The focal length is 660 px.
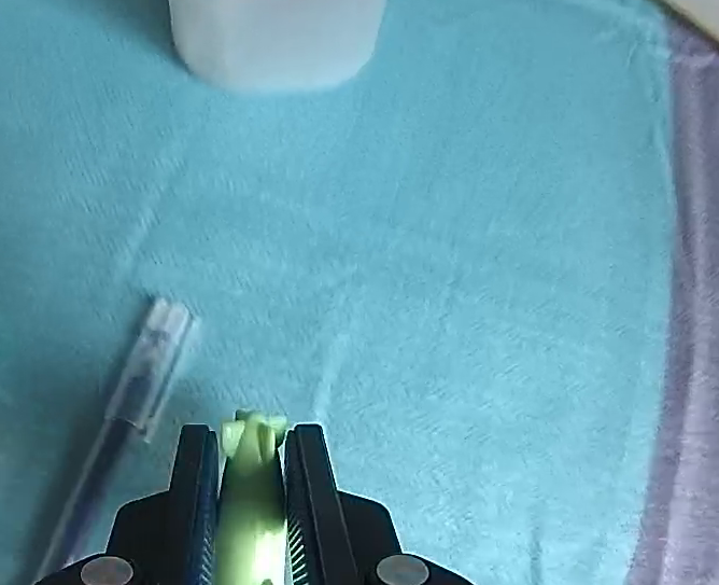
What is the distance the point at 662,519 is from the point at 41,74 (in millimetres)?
226

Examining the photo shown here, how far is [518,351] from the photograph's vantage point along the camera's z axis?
0.566 ft

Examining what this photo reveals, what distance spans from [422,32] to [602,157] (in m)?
0.07

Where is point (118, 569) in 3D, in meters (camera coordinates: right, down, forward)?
(-0.029, 0.035, 0.075)

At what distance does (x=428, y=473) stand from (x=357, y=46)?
0.12 m

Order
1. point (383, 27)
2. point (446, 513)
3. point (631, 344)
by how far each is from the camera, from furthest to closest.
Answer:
point (383, 27) → point (631, 344) → point (446, 513)

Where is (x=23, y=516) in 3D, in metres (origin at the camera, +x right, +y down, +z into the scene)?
(-0.077, 0.054, 0.134)

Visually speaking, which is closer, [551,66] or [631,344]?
[631,344]

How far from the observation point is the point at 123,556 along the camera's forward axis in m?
0.08

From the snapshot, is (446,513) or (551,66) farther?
(551,66)

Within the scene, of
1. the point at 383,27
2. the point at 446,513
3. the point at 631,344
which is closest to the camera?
the point at 446,513

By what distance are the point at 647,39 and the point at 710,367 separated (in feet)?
0.43

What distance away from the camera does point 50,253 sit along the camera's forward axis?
16.2 centimetres

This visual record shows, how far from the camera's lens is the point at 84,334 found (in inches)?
6.12

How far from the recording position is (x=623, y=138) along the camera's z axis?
0.21 metres

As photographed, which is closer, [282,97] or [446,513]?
[446,513]

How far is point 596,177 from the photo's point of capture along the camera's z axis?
201mm

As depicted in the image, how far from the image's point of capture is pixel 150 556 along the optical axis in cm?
8.1

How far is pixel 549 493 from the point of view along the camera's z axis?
15.8 cm

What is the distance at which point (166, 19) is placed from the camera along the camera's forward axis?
20.1 cm

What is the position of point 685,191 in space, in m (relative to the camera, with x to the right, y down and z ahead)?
(0.112, -0.033, 0.205)

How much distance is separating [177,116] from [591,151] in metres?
0.13

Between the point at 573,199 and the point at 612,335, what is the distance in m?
0.04
